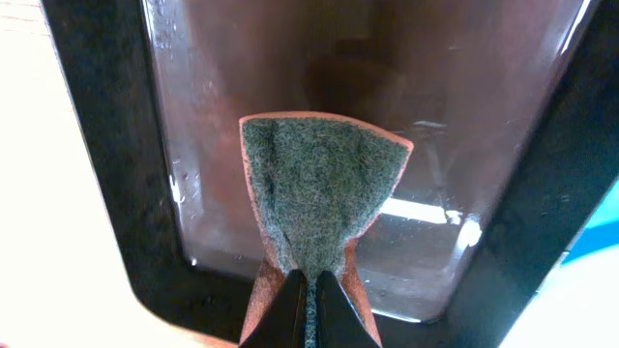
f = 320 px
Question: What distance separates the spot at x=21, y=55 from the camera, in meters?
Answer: 0.170 meters

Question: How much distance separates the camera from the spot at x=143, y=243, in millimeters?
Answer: 174 millimeters

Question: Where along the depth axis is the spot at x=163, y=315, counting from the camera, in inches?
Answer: 7.3 inches

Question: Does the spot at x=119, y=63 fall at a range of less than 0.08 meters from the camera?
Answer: Nope

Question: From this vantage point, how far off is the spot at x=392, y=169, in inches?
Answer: 3.4 inches

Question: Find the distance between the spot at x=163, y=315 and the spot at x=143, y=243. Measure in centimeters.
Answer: 4.8 centimeters

